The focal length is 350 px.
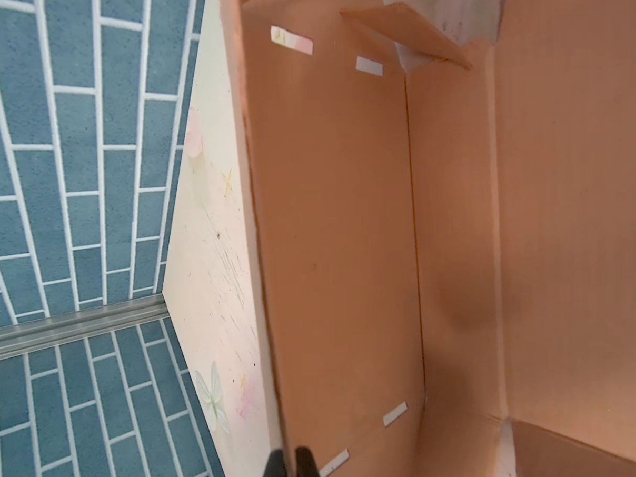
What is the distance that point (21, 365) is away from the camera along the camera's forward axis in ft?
1.618

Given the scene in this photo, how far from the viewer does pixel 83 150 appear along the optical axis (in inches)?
14.82

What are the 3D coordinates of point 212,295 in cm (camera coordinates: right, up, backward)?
(-13.0, -6.5, -41.6)

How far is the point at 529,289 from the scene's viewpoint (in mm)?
139

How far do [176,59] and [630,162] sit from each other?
379mm

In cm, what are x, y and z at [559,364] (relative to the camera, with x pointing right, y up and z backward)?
(8.6, -4.3, -13.3)

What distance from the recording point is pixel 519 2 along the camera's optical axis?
135 mm

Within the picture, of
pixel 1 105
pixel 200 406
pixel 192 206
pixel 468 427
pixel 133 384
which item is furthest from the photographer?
pixel 133 384

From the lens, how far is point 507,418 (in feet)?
0.488

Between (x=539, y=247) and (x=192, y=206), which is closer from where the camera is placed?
(x=539, y=247)

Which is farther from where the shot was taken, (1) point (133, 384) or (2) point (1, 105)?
(1) point (133, 384)

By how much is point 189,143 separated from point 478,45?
1.116ft

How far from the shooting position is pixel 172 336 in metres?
0.621

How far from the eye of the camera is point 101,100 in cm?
35.2

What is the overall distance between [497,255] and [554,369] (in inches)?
1.69

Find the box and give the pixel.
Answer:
(343,243)

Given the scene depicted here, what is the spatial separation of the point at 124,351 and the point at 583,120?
0.646 metres

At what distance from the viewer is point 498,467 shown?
0.501ft
